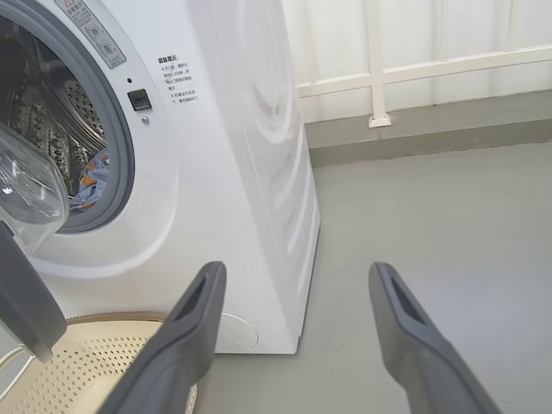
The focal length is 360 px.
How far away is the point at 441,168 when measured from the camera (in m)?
1.04

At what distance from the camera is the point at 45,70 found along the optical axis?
704 mm

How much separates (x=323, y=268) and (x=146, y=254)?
398 millimetres

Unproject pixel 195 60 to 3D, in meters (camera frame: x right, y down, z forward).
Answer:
(-0.078, -0.144, 0.357)

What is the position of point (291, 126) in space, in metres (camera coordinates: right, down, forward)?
(0.030, -0.148, 0.666)

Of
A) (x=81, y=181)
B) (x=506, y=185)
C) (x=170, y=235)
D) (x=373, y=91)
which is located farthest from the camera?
(x=373, y=91)

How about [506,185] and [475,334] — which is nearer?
[475,334]

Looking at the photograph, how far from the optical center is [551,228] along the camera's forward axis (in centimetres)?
71.9

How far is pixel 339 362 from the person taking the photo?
0.58 m

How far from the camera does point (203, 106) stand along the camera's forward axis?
381 mm

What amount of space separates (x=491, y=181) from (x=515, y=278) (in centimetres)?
37.5

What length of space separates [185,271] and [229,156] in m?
0.20

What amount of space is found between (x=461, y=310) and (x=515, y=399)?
0.541ft

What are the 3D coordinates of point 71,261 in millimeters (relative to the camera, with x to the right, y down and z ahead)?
(-329, 88, 582)

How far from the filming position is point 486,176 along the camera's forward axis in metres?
0.95

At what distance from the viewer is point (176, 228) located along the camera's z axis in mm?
479

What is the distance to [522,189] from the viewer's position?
2.829 ft

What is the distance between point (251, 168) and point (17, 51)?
54.1 cm

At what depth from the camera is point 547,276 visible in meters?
0.62

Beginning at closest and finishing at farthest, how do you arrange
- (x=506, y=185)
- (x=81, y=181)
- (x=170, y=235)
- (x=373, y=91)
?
(x=170, y=235) → (x=81, y=181) → (x=506, y=185) → (x=373, y=91)

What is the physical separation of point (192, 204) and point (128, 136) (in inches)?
4.39

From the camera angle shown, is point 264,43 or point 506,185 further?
point 506,185

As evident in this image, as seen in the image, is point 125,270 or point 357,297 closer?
point 125,270
